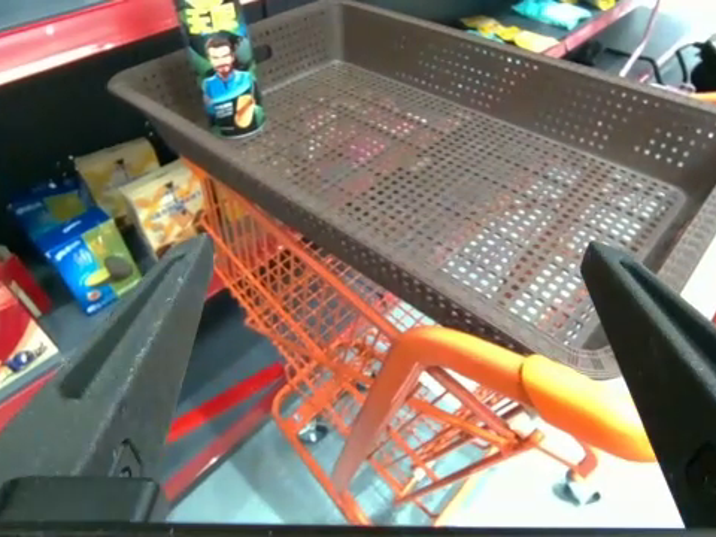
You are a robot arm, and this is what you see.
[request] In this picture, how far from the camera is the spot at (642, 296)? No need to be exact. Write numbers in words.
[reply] Ten centimetres
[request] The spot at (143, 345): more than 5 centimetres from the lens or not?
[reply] Yes
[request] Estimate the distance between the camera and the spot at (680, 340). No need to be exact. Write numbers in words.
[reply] Eight centimetres
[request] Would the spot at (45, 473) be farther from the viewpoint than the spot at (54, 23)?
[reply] No
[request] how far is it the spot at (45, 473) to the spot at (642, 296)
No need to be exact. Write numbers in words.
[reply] Ten centimetres
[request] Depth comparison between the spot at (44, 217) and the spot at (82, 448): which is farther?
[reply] The spot at (44, 217)
